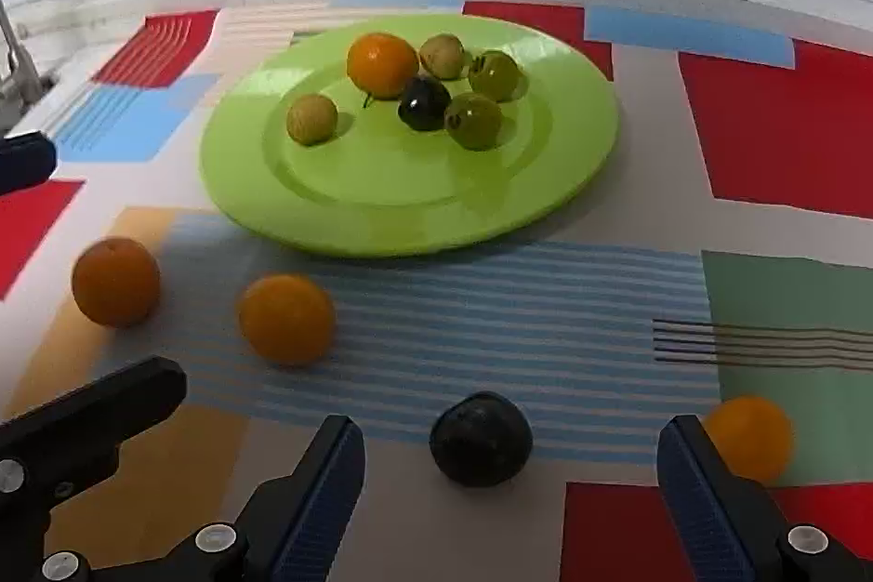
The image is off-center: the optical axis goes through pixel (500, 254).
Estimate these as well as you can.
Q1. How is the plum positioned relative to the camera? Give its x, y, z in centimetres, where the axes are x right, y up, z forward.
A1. -0.9, -4.8, 15.9

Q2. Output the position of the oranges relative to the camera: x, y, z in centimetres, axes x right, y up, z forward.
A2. -15.6, -0.4, 18.9

